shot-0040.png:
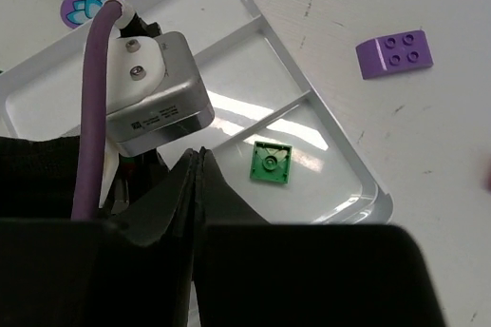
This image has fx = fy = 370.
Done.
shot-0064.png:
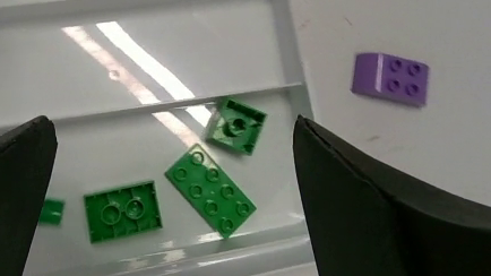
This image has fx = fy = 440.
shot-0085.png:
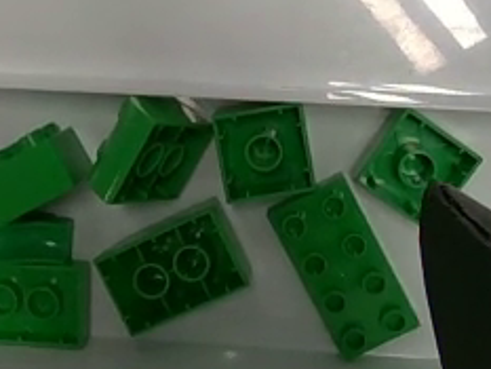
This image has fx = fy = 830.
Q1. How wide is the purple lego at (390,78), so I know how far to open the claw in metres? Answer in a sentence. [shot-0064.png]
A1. The breadth of the purple lego at (390,78) is about 0.035 m.

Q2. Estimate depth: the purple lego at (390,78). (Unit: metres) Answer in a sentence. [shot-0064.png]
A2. The distance between the lens and the purple lego at (390,78) is 0.345 m.

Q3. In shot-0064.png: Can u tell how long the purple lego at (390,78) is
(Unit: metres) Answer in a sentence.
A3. Measured end to end, the purple lego at (390,78) is approximately 0.057 m.

